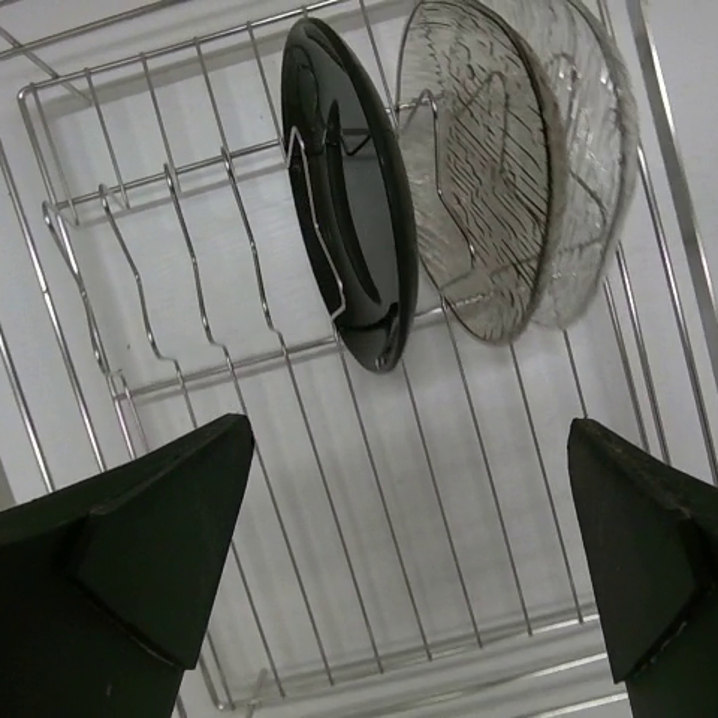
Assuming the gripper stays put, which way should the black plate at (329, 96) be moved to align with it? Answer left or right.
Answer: Right.
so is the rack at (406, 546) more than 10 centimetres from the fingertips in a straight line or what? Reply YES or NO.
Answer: YES.
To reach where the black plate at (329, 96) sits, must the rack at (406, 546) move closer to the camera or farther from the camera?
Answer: Closer.
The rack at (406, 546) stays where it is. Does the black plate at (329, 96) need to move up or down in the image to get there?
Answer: Down.
